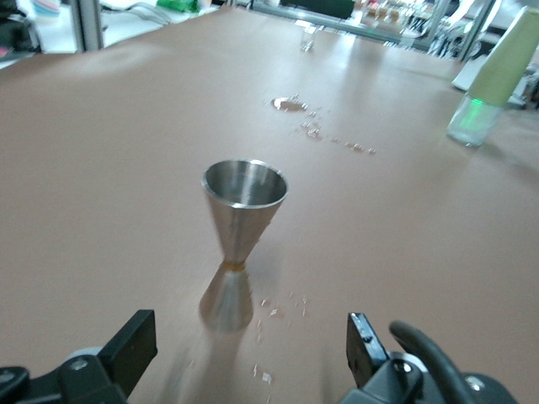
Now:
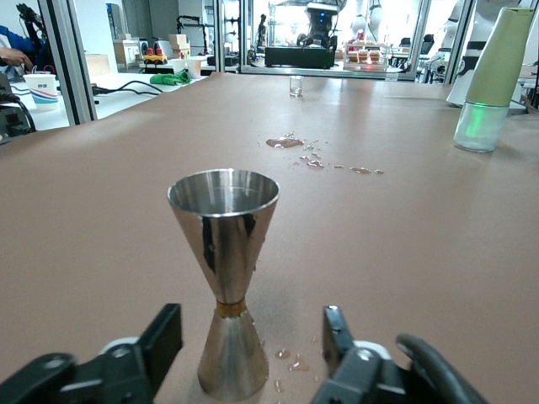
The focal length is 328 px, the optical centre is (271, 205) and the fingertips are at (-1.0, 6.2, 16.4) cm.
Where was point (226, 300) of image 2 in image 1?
[232, 261]
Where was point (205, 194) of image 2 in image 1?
[229, 178]
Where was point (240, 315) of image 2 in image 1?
[239, 272]
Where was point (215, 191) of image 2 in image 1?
[237, 176]
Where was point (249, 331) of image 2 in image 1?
[244, 285]
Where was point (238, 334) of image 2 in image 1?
[236, 286]
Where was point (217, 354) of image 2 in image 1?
[216, 297]
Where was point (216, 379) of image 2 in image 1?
[213, 314]
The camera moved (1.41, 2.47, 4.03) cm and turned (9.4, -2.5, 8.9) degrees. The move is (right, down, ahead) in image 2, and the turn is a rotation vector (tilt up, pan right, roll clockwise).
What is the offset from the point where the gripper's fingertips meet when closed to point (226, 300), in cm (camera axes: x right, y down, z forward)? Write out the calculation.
Match in image 1: (232, 261)
Lens distortion: small
Without the rotation = (232, 261) rotated by (-9.4, 2.5, -8.9) degrees = (259, 323)
Parallax in x = 259 − 226 = 33 px
Pixels from centre = 259 − 271 = -12 px
Depth = (focal length × move right − pixels from centre × move ahead) / parallax = (328 × 1.41 − (-12) × 4.03) / 33 = (462.48 − (-48.36)) / 33 = 510.84 / 33 = 15.5 cm
Right of the camera = (x − centre x) × depth / focal length = (226 − 271) × 15.5 / 328 = -2.1 cm
Down from the camera = (y − centre y) × depth / focal length = (300 − 205) × 15.5 / 328 = 4.5 cm
Offset = (right, down, depth) − fingertips = (-2.1, 4.5, 15.5) − (-1.0, 6.2, 16.4) = (-1.1, -1.7, -0.9) cm
Between the fingers? no
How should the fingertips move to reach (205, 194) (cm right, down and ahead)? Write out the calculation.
Match in image 1: (229, 178)
Lens distortion: small
Without the rotation = (229, 178) rotated by (-9.4, 2.5, -8.9) degrees = (244, 237)
Parallax in y = 237 − 194 = 43 px
Pixels from centre = 237 − 205 = 32 px
Depth = (focal length × move down − pixels from centre × move ahead) / parallax = (328 × 2.47 − 32 × 4.03) / 43 = (810.16 − 128.96) / 43 = 681.2 / 43 = 15.8 cm
Right of the camera = (x − centre x) × depth / focal length = (205 − 271) × 15.8 / 328 = -3.2 cm
Down from the camera = (y − centre y) × depth / focal length = (194 − 205) × 15.8 / 328 = -0.5 cm
Offset = (right, down, depth) − fingertips = (-3.2, -0.5, 15.8) − (-1.0, 6.2, 16.4) = (-2.2, -6.7, -0.6) cm
Between the fingers? no
